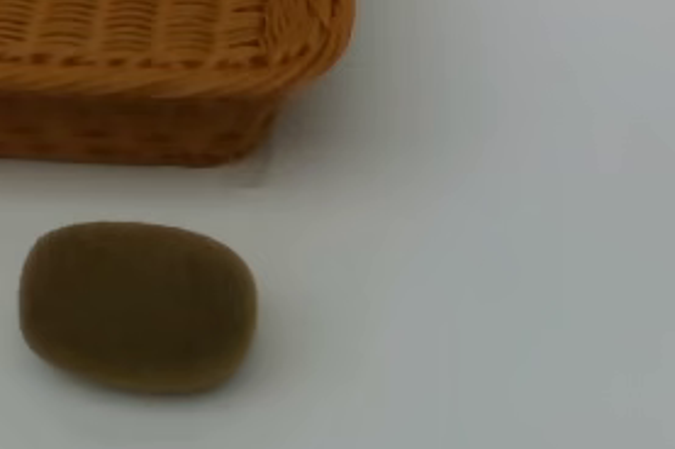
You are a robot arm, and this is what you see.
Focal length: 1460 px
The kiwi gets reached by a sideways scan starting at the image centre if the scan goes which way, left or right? left
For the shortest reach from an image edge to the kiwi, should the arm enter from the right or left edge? left
